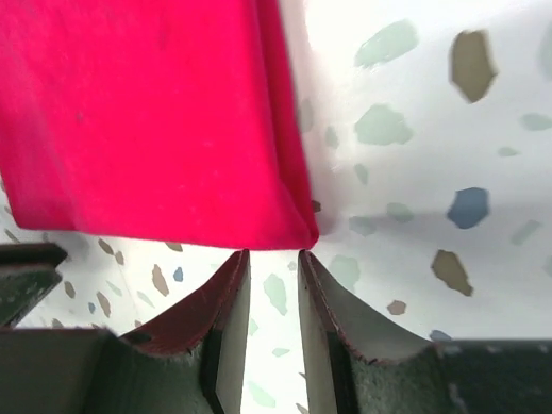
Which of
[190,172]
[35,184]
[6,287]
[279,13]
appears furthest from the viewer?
[35,184]

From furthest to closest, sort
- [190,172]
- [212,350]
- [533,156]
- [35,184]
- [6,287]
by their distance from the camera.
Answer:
1. [35,184]
2. [6,287]
3. [190,172]
4. [533,156]
5. [212,350]

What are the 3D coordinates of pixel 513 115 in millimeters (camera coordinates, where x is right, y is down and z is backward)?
(70, -27, -123)

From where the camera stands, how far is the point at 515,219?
5.25 inches

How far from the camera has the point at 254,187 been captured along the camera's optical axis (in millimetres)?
164

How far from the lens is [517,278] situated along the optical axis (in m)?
0.14

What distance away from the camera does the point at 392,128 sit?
0.470ft

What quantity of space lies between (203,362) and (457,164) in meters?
0.11

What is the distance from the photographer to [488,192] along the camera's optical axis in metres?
0.13

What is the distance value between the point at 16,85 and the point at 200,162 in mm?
130

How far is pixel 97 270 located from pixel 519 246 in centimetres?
24.6

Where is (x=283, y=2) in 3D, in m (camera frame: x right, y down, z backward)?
(0.003, -0.072, -0.147)

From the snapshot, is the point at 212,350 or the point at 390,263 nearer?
the point at 212,350

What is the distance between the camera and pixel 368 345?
69 mm

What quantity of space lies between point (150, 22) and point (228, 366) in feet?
0.43

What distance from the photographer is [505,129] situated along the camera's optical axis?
126 mm

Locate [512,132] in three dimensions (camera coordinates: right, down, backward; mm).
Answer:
(71, -22, -125)

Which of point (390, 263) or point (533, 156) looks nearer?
point (533, 156)

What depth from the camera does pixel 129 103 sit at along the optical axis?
0.607 feet

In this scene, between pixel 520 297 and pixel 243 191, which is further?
pixel 243 191

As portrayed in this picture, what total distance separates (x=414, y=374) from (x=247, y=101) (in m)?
0.12

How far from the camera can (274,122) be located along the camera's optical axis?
0.15 metres

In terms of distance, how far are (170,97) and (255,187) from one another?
0.05 m
